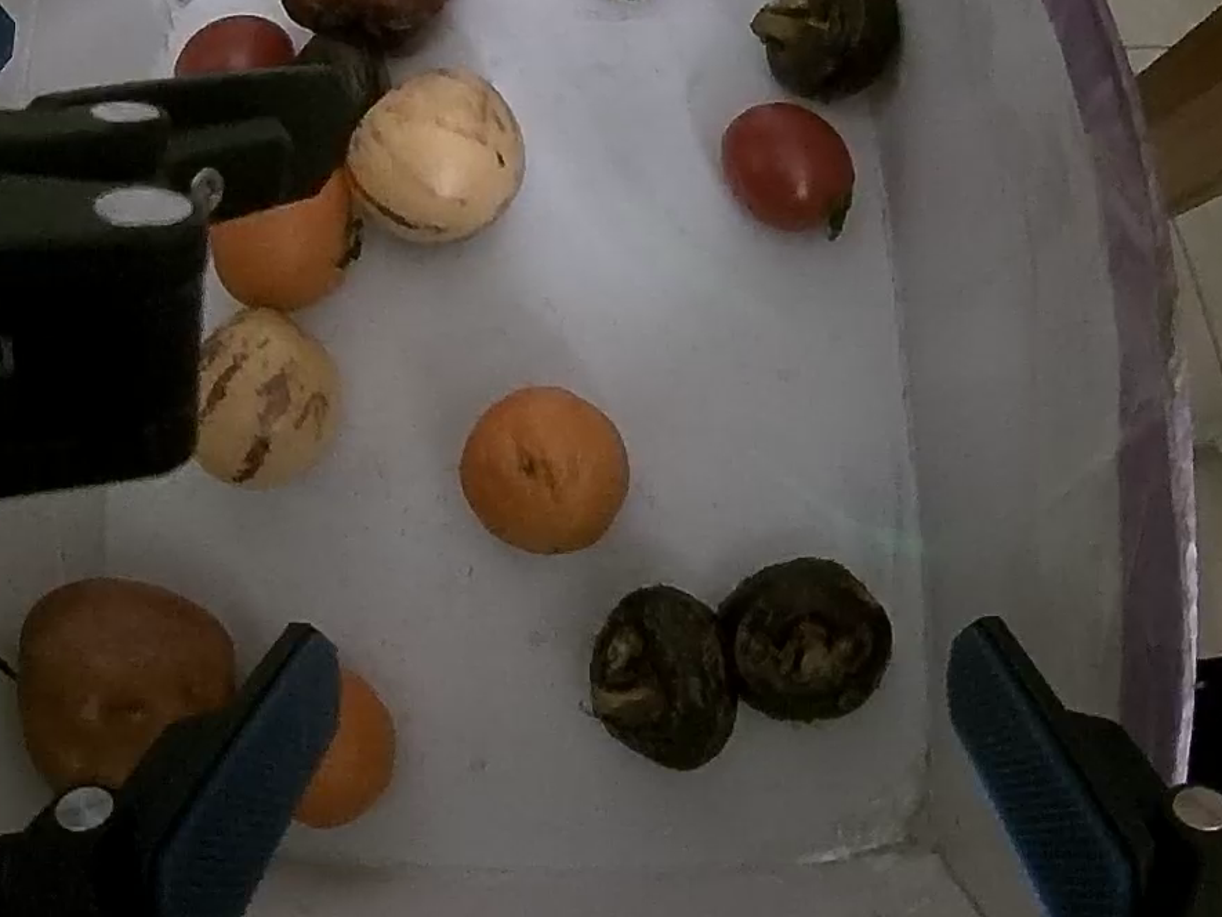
[request] If each object's y is its pixel distance from the top edge of the image, which is nearer zero, the red fruit at (783,162) or the dark brown wrinkled fruit at (660,698)?
[reply] the red fruit
[request] With a gradient filter shading the upper part of the frame, which of the red fruit at (783,162) or the dark brown wrinkled fruit at (660,698) receives heavier shading?
[reply] the red fruit
